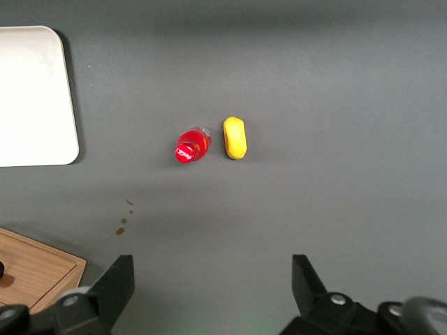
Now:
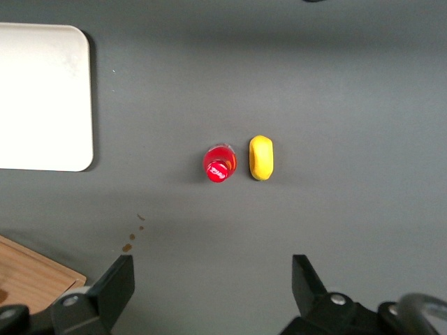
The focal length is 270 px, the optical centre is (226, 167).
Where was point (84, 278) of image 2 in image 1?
[84, 261]
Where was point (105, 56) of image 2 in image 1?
[79, 52]
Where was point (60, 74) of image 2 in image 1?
[39, 73]
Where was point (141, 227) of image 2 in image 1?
[131, 211]
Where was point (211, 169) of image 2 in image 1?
[179, 152]
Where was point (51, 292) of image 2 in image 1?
[53, 274]
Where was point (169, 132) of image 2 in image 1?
[147, 121]
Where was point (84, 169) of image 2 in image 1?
[72, 162]
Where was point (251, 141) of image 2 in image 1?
[224, 123]
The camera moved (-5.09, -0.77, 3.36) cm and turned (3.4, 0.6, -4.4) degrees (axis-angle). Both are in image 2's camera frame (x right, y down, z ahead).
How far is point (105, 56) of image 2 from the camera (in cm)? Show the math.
Match in image 1: (79, 52)
Lens distortion: small
Without the rotation = (79, 52) rotated by (-3.4, -0.6, 4.4) degrees = (87, 59)
Shift in x = 87 - 105 = -18 px
Pixels from centre = 87 - 226 = -139 px
Depth = (focal length * move right - pixels from centre * move ahead) / shift = (270 * (-5.09) - (-139) * 3.36) / (-18) = (-1374.3 - (-467.04)) / (-18) = -907.26 / (-18) = 50.4 cm
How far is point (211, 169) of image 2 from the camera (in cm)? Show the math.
Match in image 1: (179, 152)
Lens distortion: small
Without the rotation = (179, 152) rotated by (-3.4, -0.6, 4.4) degrees = (177, 164)
Shift in x = 177 - 211 = -34 px
Pixels from centre = 177 - 226 = -49 px
Depth = (focal length * move right - pixels from centre * move ahead) / shift = (270 * (-5.09) - (-49) * 3.36) / (-34) = (-1374.3 - (-164.64)) / (-34) = -1209.66 / (-34) = 35.6 cm
